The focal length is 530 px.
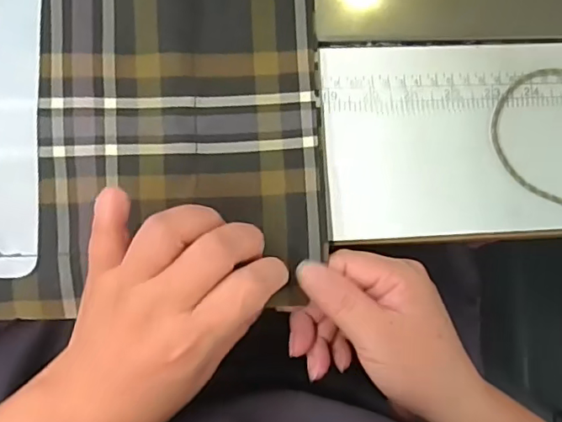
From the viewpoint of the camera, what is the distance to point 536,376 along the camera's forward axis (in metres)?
0.965

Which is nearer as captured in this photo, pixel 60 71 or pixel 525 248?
pixel 60 71

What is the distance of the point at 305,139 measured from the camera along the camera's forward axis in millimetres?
315

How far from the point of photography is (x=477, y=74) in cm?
32.4

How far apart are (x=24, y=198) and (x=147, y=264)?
10.3 centimetres

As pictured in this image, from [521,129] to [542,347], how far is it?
785mm

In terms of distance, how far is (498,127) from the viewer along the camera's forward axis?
0.320 meters

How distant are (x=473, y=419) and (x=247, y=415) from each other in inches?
4.99

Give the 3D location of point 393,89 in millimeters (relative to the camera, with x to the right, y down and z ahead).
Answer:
(70, -74, 324)

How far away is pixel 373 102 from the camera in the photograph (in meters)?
0.323

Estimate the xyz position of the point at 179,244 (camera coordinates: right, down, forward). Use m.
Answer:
(-0.047, 0.016, 0.258)

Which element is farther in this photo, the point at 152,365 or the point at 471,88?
the point at 471,88

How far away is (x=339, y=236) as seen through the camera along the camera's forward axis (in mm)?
314

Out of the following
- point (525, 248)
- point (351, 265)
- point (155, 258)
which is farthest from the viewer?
point (525, 248)

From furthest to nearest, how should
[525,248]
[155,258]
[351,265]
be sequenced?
1. [525,248]
2. [351,265]
3. [155,258]

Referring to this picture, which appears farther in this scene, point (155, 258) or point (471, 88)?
point (471, 88)

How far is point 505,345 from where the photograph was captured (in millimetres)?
995

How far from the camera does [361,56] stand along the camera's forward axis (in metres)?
0.328

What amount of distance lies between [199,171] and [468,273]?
12.78 inches

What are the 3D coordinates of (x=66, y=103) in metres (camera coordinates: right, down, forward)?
(-0.120, -0.061, 0.319)

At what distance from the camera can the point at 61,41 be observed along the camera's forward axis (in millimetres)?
325

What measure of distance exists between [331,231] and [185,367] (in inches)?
4.43
